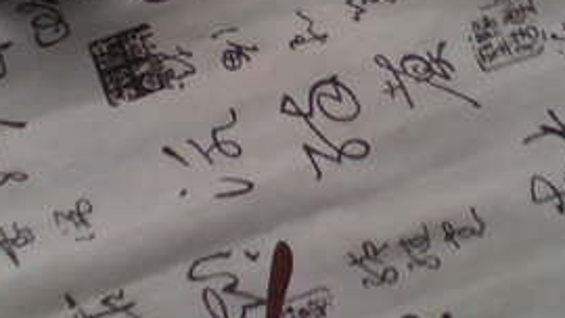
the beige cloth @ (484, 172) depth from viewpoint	0.40 m.
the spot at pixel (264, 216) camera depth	0.40 m.
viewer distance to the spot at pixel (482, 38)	0.41 m.
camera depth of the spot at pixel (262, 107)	0.41 m.
